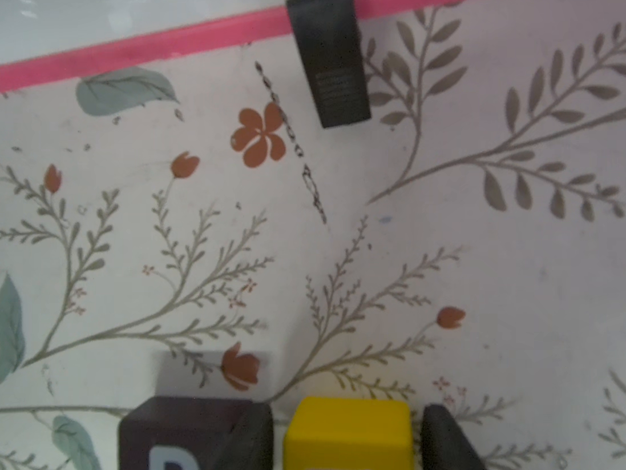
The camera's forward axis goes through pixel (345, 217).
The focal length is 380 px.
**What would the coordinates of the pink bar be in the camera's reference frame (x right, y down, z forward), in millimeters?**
-53, -33, 88

